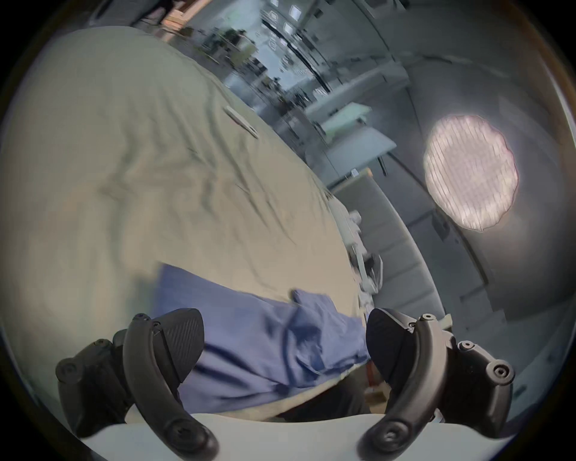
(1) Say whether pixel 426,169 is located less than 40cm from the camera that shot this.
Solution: No.
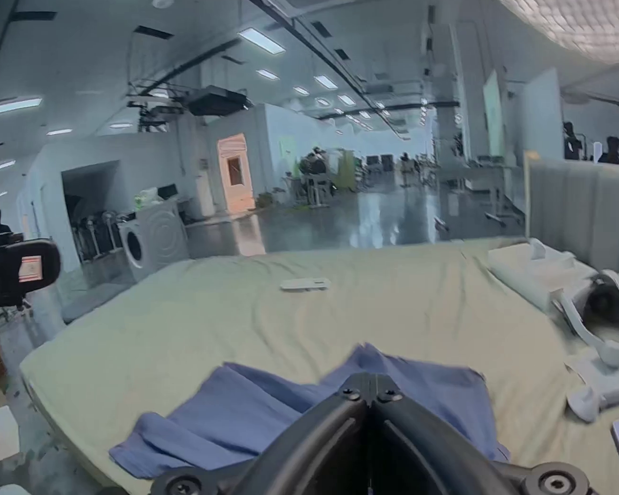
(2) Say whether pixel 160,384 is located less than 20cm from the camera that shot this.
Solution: No.
